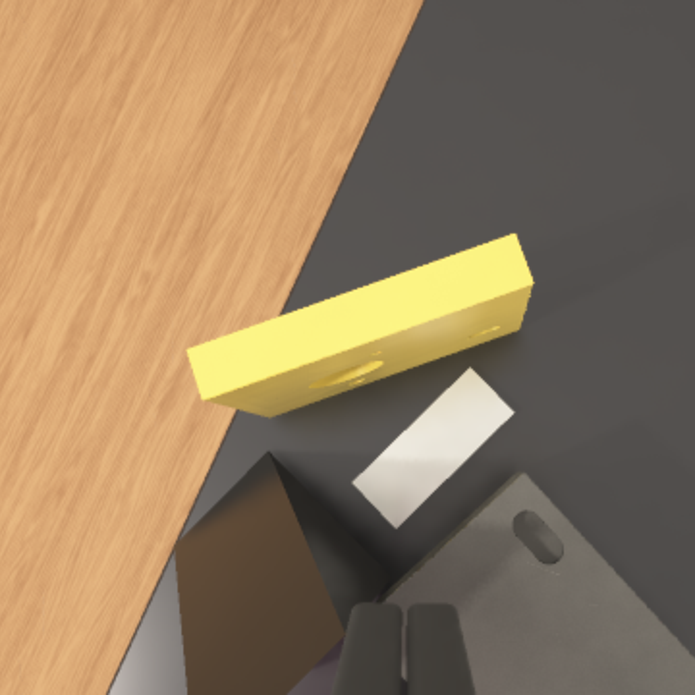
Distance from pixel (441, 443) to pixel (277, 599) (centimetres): 13.9 centimetres
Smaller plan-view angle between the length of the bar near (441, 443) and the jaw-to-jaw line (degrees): 45°
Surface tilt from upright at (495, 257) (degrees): 90°
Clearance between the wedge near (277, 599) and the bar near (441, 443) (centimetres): 1.8 centimetres
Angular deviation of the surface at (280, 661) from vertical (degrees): 28°
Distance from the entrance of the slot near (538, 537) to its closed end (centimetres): 0.8 centimetres
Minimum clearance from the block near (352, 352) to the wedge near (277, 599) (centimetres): 1.6 centimetres
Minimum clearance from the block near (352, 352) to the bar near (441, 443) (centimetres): 1.0 centimetres
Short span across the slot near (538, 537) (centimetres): 1.2 centimetres
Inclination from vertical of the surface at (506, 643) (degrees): 90°
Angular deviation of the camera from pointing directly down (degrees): 11°
